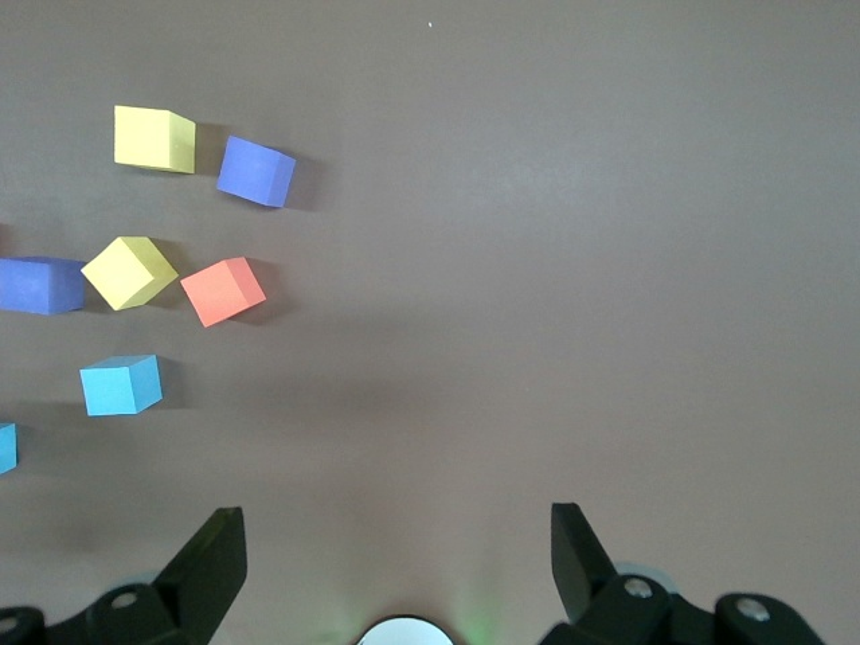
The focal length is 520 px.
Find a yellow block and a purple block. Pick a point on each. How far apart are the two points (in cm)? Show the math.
Yellow block: at (153, 140), depth ≈ 56.5 cm
Purple block: at (255, 171), depth ≈ 57.0 cm
Gap in the image plane ≈ 11.6 cm
Depth gap = 57.0 - 56.5 = 0.5 cm
Total distance = √(gap in the image plane² + depth gap²) = √(11.6² + 0.5²) = 11.6 cm
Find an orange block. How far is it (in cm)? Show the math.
Position in the image: (222, 289)
Edges: (192, 304), (253, 275)
Apparent size = √((253 - 192)² + (304 - 275)²) = 68 px
True size ≈ 7.6 cm
Distance = focal length × true size / apparent size = 520 × 7.6 / 68 = 58.1 cm
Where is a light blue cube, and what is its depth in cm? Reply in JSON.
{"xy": [124, 383], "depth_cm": 60.6}
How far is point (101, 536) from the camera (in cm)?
71.9
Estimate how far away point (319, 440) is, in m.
0.687
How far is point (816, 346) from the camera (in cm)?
65.3
